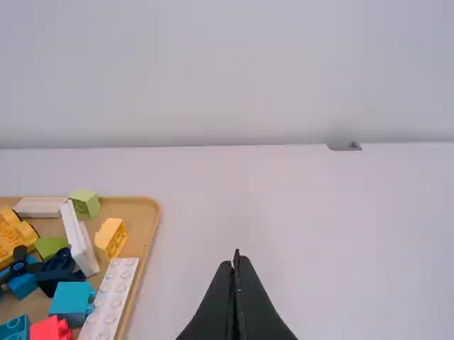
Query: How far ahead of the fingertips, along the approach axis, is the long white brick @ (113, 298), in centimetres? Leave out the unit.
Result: 11.8
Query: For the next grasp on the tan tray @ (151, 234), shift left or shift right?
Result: left
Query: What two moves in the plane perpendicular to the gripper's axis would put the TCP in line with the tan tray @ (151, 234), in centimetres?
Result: 10.3 to the left, 15.0 down
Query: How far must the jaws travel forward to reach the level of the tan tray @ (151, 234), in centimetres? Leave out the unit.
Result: 20.7
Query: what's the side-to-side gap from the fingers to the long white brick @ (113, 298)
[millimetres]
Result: 118 to the left
